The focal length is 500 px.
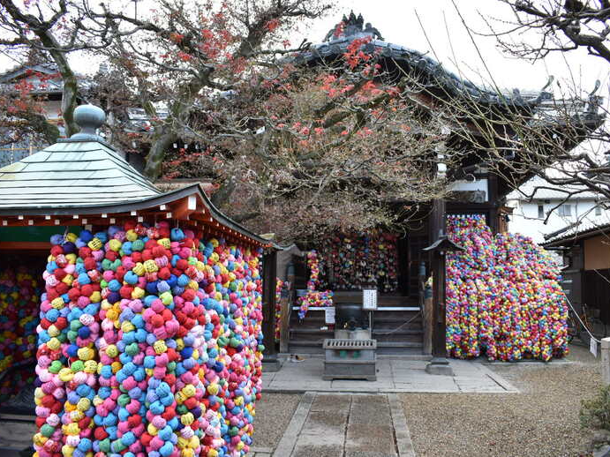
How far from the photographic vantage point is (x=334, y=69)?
9201 millimetres

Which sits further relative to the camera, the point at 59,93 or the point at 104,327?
the point at 59,93

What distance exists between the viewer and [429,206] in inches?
520

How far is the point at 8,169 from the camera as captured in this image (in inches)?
198

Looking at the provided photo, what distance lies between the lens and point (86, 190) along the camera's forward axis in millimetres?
4420

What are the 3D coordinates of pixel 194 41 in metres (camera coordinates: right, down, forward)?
(-1.88, -3.20, 8.61)

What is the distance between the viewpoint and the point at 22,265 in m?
5.52

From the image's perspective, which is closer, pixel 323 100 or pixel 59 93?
pixel 323 100

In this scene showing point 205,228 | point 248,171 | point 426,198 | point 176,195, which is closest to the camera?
point 176,195

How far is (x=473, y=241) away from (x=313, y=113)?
6143mm

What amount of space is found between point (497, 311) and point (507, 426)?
209 inches

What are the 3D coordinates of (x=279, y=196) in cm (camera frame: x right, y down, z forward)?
(-47, -59, 919)

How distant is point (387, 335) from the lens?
12.1m

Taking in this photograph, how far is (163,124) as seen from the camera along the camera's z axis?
810cm

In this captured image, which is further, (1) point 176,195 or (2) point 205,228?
(2) point 205,228

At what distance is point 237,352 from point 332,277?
10.8m

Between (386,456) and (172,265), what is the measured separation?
11.8 ft

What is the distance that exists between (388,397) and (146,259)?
607cm

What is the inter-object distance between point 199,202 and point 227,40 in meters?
5.55

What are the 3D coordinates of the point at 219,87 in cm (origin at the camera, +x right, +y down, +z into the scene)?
(-143, -235, 842)

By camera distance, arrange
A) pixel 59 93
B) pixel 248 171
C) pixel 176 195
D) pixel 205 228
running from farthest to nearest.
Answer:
pixel 59 93, pixel 248 171, pixel 205 228, pixel 176 195

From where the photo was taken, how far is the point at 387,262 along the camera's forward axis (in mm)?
15637

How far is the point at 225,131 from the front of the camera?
9534 mm
